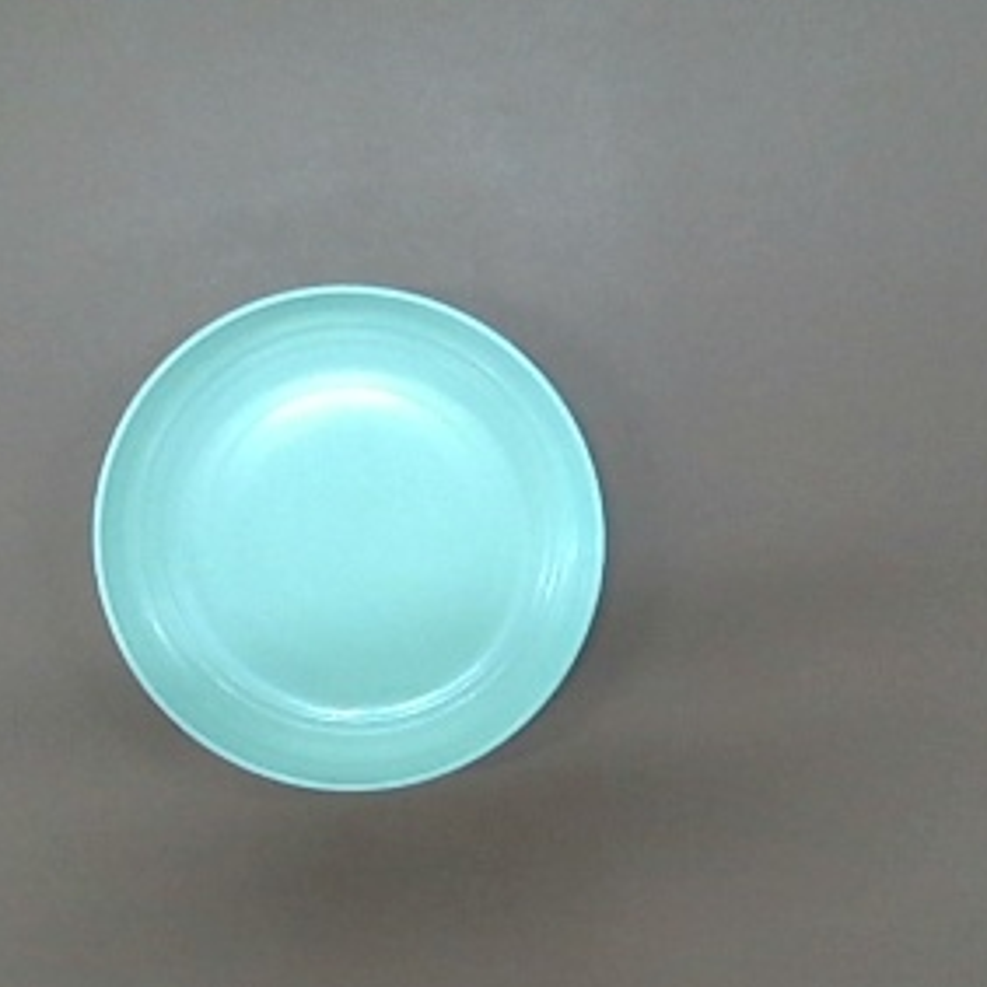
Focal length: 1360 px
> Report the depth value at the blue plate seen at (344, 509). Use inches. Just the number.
21.4
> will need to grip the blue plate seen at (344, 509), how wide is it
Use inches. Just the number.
7.8
